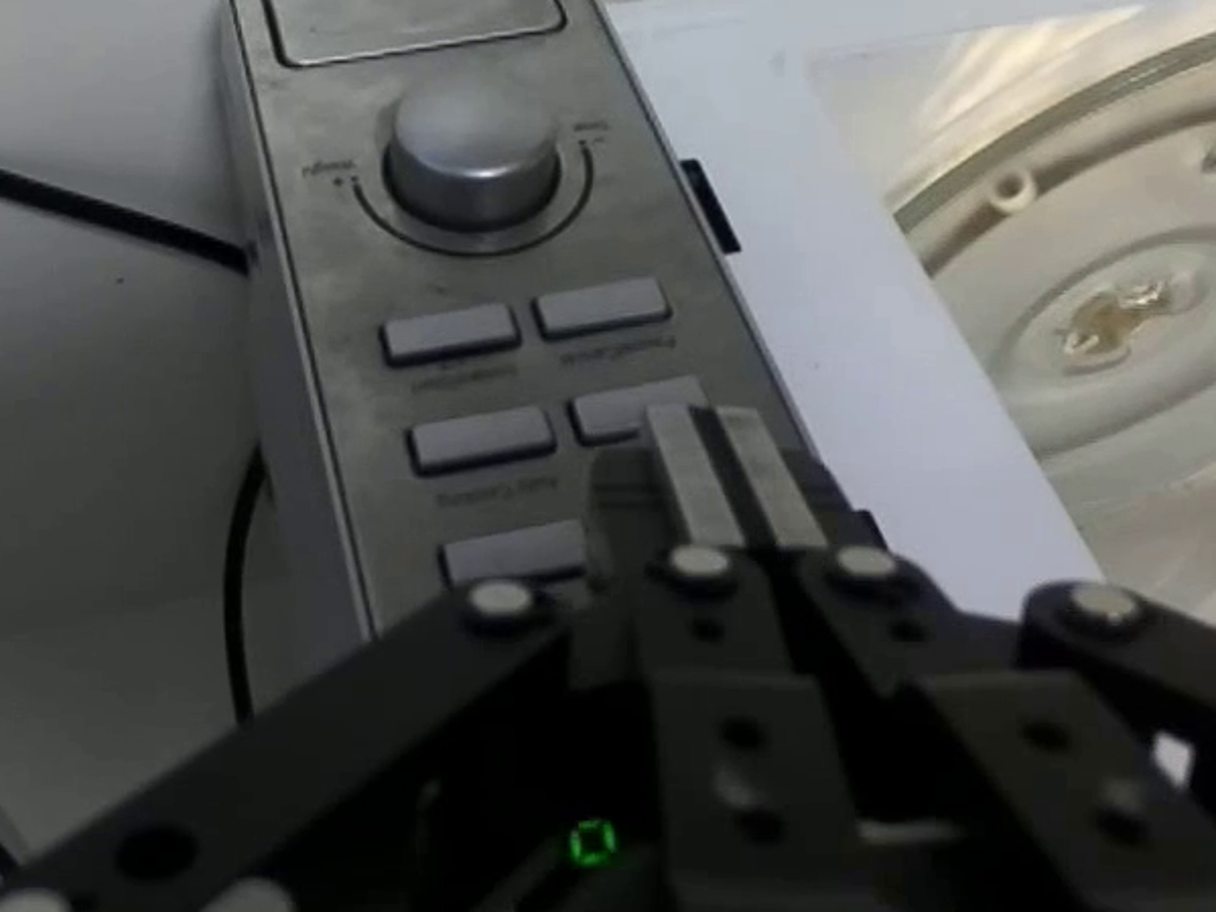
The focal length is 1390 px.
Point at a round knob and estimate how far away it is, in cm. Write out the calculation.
Pixel: (471, 153)
Edge pixels: (382, 155), (559, 155)
Size in pixels = 559 - 382 = 177 px
Real size ≈ 3.2 cm
Depth = focal length * real size / size in pixels = 1390 * 3.2 / 177 = 25.1 cm
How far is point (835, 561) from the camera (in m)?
0.131
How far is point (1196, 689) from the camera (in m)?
0.109
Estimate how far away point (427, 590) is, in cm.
20.7
